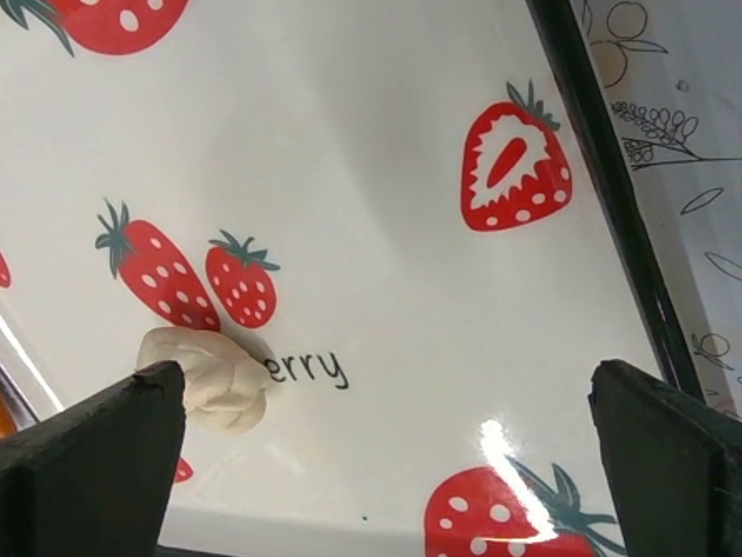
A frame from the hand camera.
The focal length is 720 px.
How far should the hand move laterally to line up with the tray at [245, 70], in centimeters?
left by 4.1

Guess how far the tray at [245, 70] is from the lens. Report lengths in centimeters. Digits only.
20.7

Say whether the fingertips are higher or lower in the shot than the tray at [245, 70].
lower

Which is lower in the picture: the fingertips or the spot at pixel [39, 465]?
the spot at pixel [39, 465]

